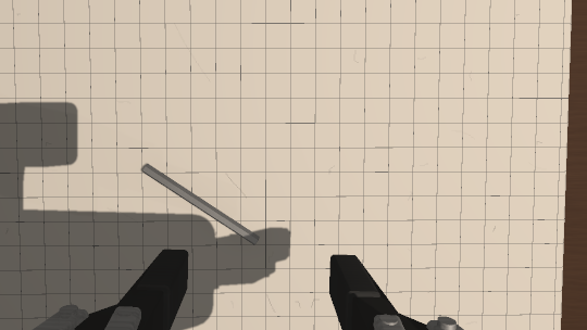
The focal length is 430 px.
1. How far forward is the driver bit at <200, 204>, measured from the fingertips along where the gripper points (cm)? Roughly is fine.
Approx. 5cm.
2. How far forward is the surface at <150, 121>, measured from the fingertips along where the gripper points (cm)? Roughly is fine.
Approx. 5cm.
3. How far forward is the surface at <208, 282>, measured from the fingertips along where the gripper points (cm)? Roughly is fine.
Approx. 5cm.
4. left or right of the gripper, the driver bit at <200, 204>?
Left.
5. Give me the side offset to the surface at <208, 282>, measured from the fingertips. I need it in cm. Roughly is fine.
3cm left.
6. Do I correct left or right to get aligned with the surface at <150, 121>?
Left.
